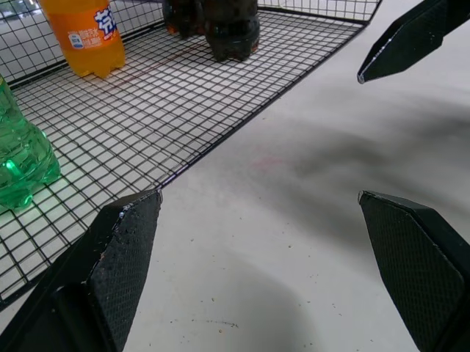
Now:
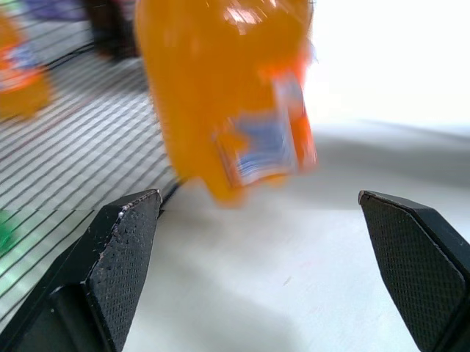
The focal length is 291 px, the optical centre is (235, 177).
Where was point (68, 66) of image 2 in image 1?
[144, 37]
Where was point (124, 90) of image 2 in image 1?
[188, 61]
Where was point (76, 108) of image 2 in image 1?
[144, 71]
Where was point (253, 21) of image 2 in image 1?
out of view
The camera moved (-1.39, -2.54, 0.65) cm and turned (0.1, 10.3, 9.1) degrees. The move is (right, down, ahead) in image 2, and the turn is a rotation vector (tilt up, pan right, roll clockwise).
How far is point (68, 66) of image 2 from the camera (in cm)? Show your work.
Same point in image 1: (144, 37)
Lens distortion: small
Corrected for the turn = (144, 37) rotated by (-0.1, -10.3, -9.1) degrees = (59, 48)
Parallax in y = 48 - 66 = -18 px
Pixels from centre = 48 - 177 = -129 px
Depth = (focal length · move down - pixels from centre · move ahead) / parallax = (291 · (-2.54) - (-129) · 0.65) / (-18) = (-739.14 - (-83.85)) / (-18) = -655.29 / (-18) = 36.4 cm
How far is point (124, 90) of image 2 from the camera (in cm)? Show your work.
Same point in image 1: (188, 61)
Lens distortion: small
Corrected for the turn = (188, 61) rotated by (-0.1, -10.3, -9.1) degrees = (113, 69)
Parallax in y = 69 - 90 = -21 px
Pixels from centre = 69 - 177 = -108 px
Depth = (focal length · move down - pixels from centre · move ahead) / parallax = (291 · (-2.54) - (-108) · 0.65) / (-21) = (-739.14 - (-70.2)) / (-21) = -668.94 / (-21) = 31.9 cm
